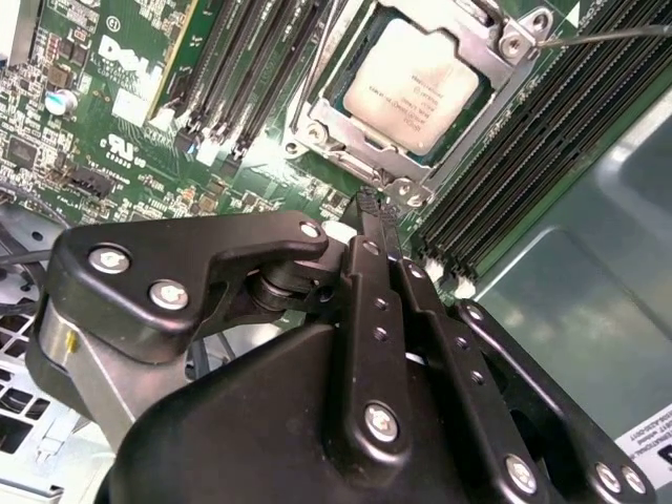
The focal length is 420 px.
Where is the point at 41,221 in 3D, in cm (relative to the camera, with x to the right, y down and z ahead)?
(-15.2, -1.5, 21.3)

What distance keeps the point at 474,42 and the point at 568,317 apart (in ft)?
0.370

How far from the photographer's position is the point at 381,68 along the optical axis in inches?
6.26

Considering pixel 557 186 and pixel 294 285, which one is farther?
pixel 557 186

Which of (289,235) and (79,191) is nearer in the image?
(289,235)

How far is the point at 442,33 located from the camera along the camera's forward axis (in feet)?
0.504

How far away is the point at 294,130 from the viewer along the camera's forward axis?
17.5cm

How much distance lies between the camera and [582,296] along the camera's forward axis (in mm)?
163

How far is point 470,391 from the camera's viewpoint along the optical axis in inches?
3.10

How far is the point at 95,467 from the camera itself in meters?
0.171

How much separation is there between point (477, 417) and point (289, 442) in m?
0.034

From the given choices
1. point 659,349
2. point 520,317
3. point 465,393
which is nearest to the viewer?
point 465,393

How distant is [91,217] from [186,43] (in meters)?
0.109

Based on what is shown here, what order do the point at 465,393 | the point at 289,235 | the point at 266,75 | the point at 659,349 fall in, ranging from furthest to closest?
1. the point at 266,75
2. the point at 659,349
3. the point at 289,235
4. the point at 465,393

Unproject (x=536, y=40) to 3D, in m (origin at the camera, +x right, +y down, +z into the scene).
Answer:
(0.078, -0.081, 0.159)

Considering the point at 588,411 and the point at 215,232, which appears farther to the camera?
the point at 588,411

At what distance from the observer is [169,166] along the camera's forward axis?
189 millimetres

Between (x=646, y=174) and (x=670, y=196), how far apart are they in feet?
0.058

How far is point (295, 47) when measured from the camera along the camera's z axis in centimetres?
16.0

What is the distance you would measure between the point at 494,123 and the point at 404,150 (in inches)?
1.55

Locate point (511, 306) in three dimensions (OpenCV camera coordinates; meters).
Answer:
(0.083, 0.026, 0.194)

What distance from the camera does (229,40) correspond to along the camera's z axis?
0.158m
